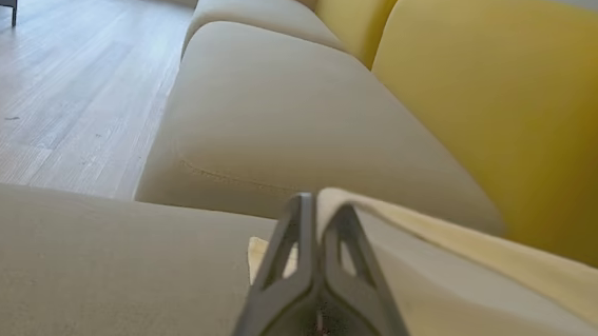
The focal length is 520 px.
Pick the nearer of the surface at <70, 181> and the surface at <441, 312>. The surface at <441, 312>.
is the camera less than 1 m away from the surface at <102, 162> No.
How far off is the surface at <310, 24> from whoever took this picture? 2.00 m.
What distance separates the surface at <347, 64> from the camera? 1.51 m.
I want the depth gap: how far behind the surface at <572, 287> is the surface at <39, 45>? 1.96 m.
